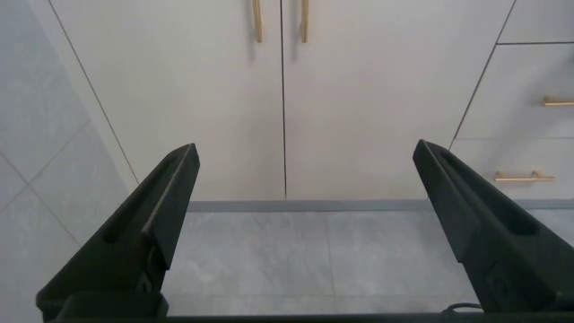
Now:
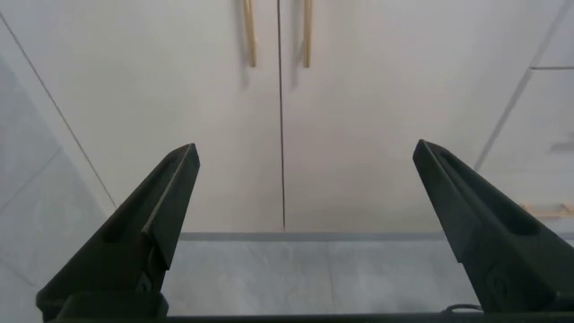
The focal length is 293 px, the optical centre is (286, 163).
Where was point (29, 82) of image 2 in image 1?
[67, 56]
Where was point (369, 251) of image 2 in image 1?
[363, 220]
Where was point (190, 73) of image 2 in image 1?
[205, 48]
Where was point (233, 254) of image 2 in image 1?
[239, 223]
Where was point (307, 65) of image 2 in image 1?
[305, 41]
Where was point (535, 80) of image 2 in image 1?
[500, 55]
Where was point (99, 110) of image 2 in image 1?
[125, 82]
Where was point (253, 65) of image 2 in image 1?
[259, 41]
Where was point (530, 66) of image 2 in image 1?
[496, 43]
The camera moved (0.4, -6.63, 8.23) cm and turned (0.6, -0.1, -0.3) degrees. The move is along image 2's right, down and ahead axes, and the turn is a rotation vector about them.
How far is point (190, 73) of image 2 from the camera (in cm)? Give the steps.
Match in image 1: (205, 48)
Lens distortion: small
Corrected for the turn = (205, 48) rotated by (-0.6, 0.1, 0.3) degrees = (206, 51)
Parallax in y = 51 - 73 = -22 px
Pixels from centre = 51 - 163 = -112 px
Depth = (focal length * move down - pixels from centre * move ahead) / parallax = (293 * (-6.63) - (-112) * 8.23) / (-22) = (-1942.59 - (-921.76)) / (-22) = -1020.83 / (-22) = 46.4 cm
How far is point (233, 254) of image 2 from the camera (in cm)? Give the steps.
Match in image 1: (239, 223)
Lens distortion: small
Corrected for the turn = (239, 223) rotated by (-0.6, 0.1, 0.3) degrees = (239, 226)
Parallax in y = 226 - 254 = -28 px
Pixels from centre = 226 - 163 = 63 px
Depth = (focal length * move down - pixels from centre * move ahead) / parallax = (293 * (-6.63) - 63 * 8.23) / (-28) = (-1942.59 - 518.49) / (-28) = -2461.08 / (-28) = 87.9 cm
